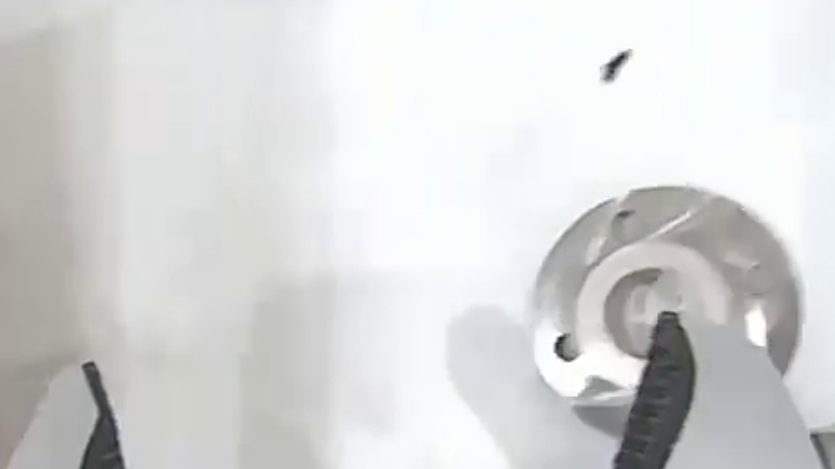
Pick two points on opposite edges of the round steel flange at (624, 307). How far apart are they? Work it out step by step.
Physical span ≈ 5.9 cm
Endpoints: (532, 339), (785, 254)
Span in pixels = sqrt((785 - 532)^2 + (339 - 254)^2) = 267 px
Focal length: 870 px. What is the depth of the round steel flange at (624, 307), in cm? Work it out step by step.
Depth = focal length * physical span / span in pixels = 870 * 5.9 / 267 = 19.2 cm
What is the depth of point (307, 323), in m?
0.238
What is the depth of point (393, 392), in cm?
22.7
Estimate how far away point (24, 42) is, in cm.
28.2
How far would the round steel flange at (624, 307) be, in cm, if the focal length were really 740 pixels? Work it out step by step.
Depth = focal length * physical span / span in pixels = 740 * 5.9 / 267 = 16.4 cm
